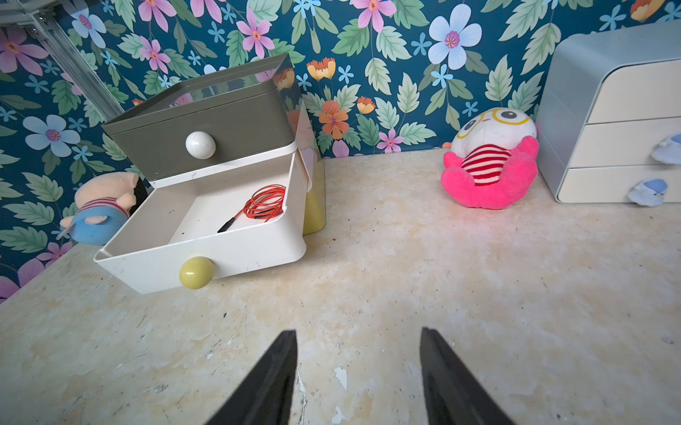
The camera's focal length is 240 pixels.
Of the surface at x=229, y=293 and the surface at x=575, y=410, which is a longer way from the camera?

The surface at x=229, y=293

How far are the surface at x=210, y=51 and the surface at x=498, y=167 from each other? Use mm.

Around 588 millimeters

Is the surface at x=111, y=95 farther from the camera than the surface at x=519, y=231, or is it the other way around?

The surface at x=111, y=95

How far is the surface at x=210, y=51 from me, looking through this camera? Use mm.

Around 503 millimeters

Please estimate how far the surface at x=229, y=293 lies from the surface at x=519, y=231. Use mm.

Around 403 millimeters

